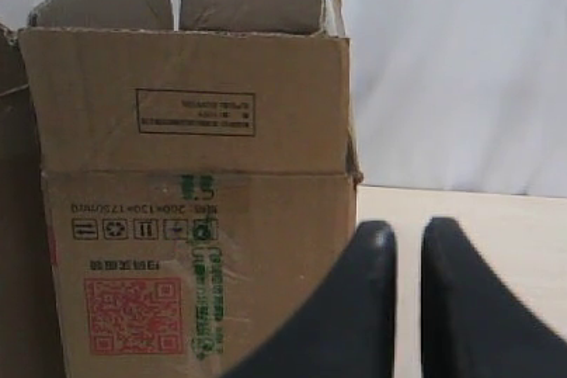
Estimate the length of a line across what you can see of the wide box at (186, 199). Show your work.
Real size ≈ 15.7 cm
Edges: (49, 219), (359, 174)
Size in the image = √((359 - 49)² + (219 - 174)²) = 313 px
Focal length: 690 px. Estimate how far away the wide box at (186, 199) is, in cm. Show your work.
Distance = focal length · real size / size in the image = 690 · 15.7 / 313 = 34.6 cm
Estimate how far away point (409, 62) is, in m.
0.664
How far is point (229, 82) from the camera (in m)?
0.324
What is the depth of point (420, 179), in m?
0.703
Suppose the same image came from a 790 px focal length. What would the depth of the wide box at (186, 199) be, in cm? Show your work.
Distance = focal length · real size / size in the image = 790 · 15.7 / 313 = 39.6 cm
